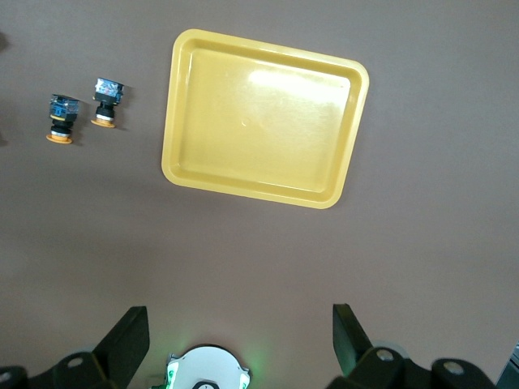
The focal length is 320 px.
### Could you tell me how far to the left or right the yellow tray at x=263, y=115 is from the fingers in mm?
19 millimetres to the right

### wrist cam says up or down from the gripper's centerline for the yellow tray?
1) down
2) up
2) up

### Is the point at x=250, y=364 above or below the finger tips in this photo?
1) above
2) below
2) below

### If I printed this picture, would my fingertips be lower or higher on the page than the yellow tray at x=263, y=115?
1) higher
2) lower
2) lower

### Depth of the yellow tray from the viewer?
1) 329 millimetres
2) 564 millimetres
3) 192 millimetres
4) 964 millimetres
2) 564 millimetres

